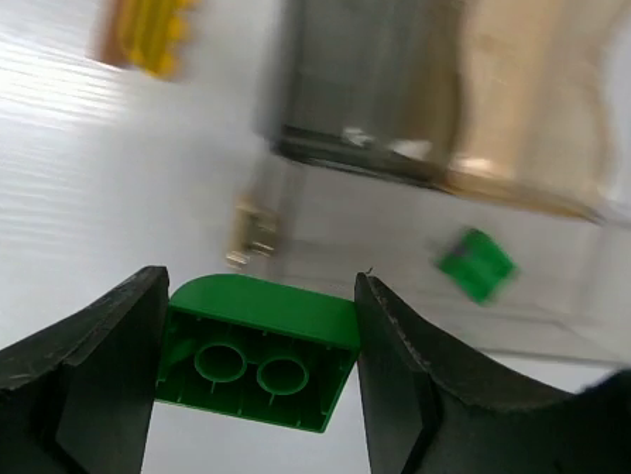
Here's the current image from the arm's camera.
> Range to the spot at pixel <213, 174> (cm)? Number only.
28.0
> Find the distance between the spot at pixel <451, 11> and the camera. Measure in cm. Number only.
29.1
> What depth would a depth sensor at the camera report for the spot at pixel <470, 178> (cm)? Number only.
32.1
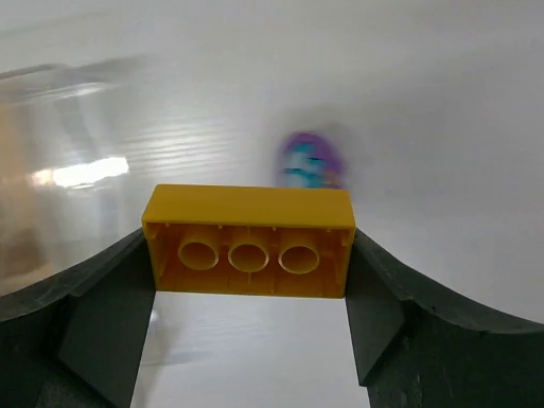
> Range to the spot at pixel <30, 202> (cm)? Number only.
32.1
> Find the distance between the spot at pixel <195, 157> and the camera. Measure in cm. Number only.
31.0
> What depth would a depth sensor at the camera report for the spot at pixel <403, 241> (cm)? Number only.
31.8
